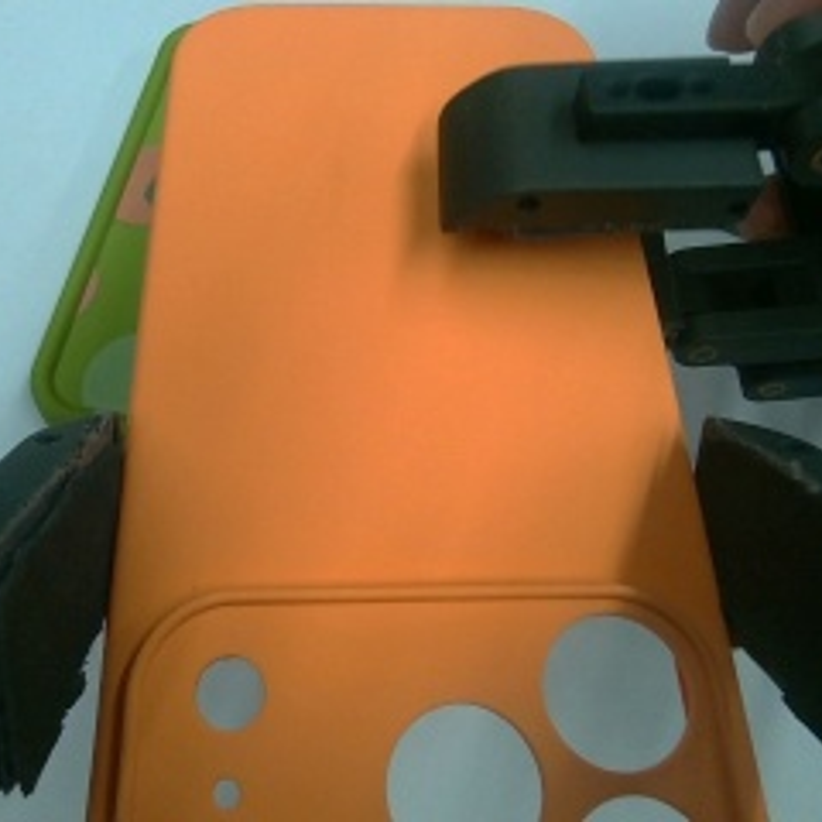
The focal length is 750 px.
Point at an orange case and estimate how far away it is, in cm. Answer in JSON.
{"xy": [409, 494], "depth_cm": 8.4}
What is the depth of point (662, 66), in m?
0.083
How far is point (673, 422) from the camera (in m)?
0.089
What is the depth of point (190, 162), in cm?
10.4
